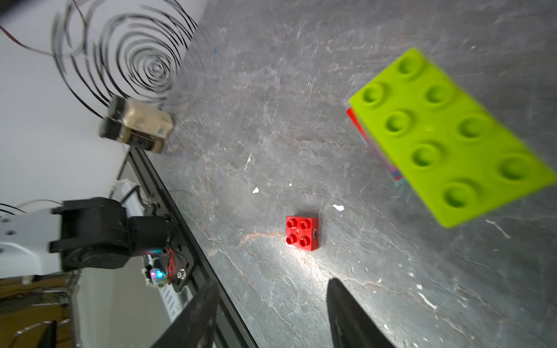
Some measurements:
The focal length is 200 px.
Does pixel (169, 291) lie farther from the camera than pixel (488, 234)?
Yes
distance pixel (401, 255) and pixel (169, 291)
Roughly 14.5 inches
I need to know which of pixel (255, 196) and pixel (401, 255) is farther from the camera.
Pixel (255, 196)
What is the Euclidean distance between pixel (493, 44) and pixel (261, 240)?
Roughly 11.3 inches
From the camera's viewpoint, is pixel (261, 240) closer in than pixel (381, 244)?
No
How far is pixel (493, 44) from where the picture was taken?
Roughly 6.3 inches
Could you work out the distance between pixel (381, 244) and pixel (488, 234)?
Roughly 2.9 inches
